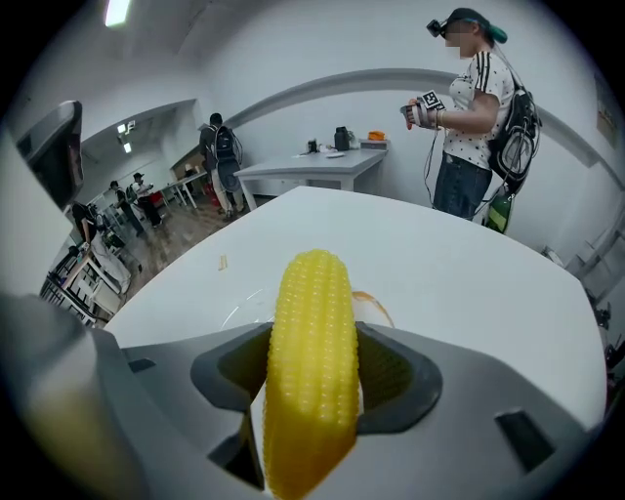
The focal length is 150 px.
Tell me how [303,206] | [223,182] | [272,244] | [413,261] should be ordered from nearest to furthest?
[413,261], [272,244], [303,206], [223,182]

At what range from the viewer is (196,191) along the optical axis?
3.50 metres

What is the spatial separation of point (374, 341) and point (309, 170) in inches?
32.00

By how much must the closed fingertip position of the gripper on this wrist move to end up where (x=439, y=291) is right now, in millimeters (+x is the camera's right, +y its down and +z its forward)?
(168, -1, 43)

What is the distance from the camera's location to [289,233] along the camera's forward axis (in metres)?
0.27

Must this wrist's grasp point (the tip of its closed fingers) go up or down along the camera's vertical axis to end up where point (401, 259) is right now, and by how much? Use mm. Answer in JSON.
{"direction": "up", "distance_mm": 40}

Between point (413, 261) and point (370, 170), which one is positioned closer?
point (413, 261)

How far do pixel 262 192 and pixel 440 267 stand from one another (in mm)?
2678

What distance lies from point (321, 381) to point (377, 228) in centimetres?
24.3

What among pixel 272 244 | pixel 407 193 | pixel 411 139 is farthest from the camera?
pixel 407 193

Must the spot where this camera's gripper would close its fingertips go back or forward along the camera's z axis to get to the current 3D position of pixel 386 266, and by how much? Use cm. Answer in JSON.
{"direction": "forward", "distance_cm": 8.5}

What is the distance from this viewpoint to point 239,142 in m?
1.94

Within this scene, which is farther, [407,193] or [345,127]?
[407,193]

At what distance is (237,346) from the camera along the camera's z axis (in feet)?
0.23

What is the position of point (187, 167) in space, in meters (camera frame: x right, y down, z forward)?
(-3.058, -2.041, 2.696)

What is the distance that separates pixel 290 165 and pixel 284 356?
3.243 feet

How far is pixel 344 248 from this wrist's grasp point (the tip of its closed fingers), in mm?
143

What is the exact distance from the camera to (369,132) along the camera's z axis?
108.6 centimetres

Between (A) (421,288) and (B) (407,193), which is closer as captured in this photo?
(A) (421,288)

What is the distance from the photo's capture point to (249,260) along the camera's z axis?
232 mm

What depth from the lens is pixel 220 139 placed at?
149.3 cm

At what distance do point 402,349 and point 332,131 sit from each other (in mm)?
1792

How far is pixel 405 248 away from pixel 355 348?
0.607 feet

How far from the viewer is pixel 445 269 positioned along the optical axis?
16.9 centimetres

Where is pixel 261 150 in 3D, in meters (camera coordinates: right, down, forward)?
(-0.765, -1.483, 1.887)

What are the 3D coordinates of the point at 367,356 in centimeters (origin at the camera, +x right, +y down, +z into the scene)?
(3.4, 6.5, 7.6)

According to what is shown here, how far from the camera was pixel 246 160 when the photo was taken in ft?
7.07
